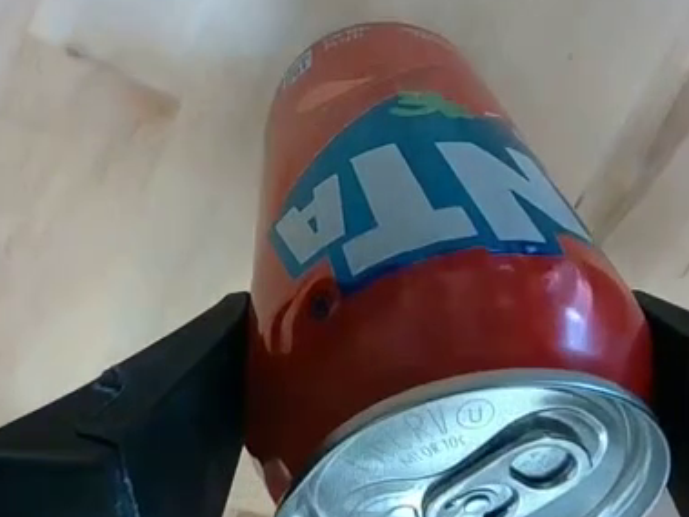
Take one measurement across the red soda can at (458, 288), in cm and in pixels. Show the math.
Actual size ~ 5.5 cm
Edge pixels: (253, 288), (628, 288)
Size in pixels = 628 - 253 = 375 px
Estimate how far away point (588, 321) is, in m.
0.073
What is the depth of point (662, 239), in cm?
21.6
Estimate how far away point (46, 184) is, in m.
0.176
